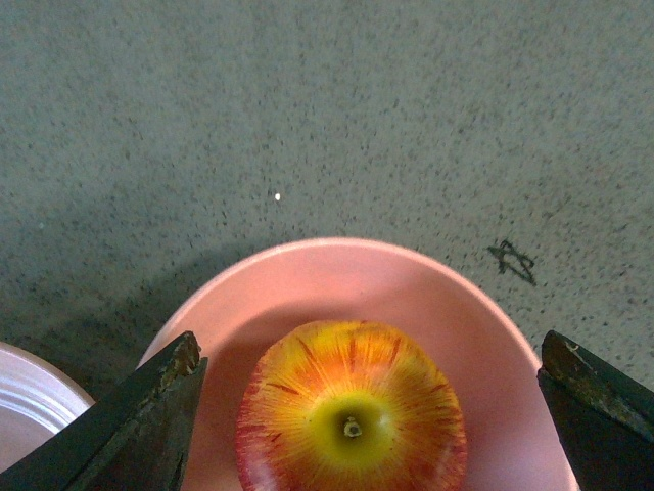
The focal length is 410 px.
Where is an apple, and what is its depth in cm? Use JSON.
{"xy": [348, 409], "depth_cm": 11.0}
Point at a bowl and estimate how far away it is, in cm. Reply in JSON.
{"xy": [293, 283], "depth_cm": 15.2}
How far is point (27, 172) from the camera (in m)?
0.210
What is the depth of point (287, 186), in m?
0.219
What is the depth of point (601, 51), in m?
0.284
